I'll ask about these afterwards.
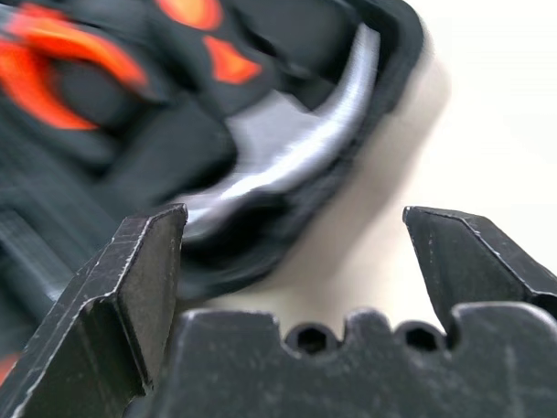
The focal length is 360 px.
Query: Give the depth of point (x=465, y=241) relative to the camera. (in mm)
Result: 76
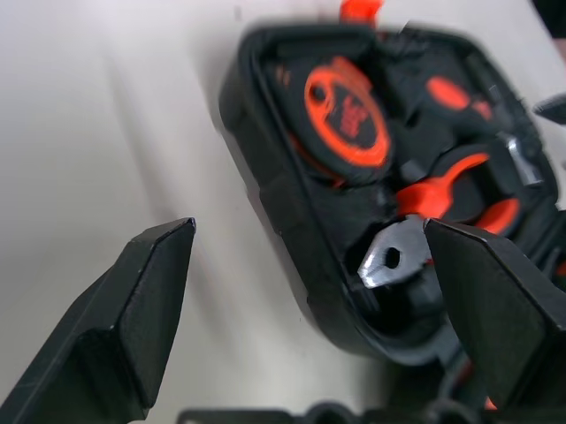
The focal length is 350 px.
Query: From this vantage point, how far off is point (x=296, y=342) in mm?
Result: 138
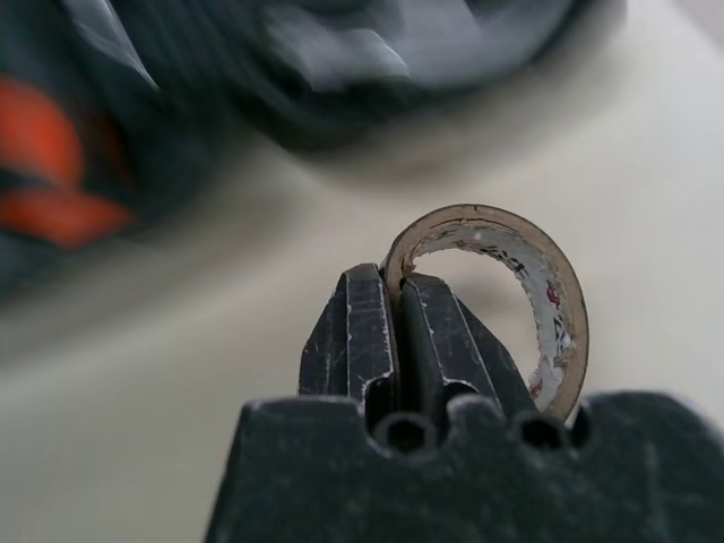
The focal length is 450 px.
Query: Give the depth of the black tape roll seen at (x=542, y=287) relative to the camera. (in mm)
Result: 111
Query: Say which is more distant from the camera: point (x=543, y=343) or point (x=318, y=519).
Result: point (x=543, y=343)
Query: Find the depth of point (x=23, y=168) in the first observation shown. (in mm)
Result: 155
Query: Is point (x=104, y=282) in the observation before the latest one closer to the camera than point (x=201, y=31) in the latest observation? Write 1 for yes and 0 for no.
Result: 1
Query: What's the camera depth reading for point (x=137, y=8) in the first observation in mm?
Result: 169
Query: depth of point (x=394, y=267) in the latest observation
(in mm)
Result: 101
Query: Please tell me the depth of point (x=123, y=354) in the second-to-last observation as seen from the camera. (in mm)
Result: 61
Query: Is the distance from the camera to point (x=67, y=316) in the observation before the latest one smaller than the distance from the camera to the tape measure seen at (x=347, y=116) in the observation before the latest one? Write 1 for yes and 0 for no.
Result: 1
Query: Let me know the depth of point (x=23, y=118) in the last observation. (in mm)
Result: 130
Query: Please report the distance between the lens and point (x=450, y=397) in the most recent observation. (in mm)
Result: 62
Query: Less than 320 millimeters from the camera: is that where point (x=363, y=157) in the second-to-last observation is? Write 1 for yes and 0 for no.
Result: 1
